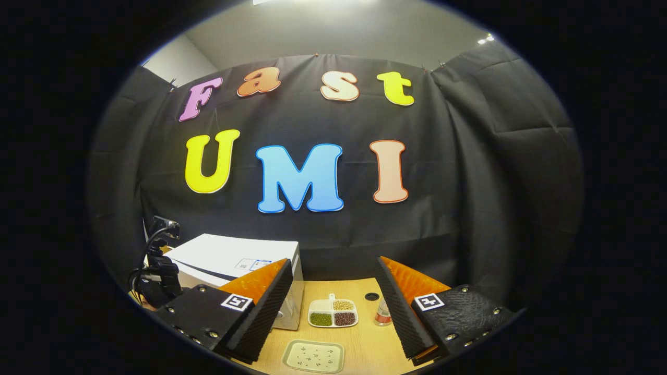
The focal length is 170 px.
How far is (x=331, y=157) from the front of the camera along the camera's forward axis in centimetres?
62.9

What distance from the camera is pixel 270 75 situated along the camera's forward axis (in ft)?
2.02

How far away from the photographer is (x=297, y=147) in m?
0.62

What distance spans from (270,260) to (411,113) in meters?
0.88

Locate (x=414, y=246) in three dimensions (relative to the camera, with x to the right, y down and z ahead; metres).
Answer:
(0.357, 0.292, 0.627)

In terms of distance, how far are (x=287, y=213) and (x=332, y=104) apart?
54.8cm

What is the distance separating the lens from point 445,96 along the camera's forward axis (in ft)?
2.12

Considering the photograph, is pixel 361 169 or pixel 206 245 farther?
pixel 361 169

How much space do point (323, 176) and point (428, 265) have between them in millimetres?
683

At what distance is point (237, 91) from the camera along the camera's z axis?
0.59 m

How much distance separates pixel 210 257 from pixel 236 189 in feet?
1.10

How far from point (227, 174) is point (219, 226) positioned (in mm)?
249

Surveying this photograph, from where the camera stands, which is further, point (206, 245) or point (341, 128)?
point (341, 128)

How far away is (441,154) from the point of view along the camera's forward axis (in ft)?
2.17

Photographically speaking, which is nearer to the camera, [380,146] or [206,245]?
[206,245]

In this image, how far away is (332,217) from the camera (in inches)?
24.26

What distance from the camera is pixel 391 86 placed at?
675 millimetres

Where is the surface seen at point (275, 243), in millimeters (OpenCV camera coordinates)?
(-196, 213, 511)

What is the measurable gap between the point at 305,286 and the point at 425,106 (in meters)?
1.11

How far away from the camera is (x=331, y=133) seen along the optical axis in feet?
2.08

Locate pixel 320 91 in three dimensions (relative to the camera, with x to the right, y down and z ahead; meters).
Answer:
(-0.061, -0.497, 0.640)
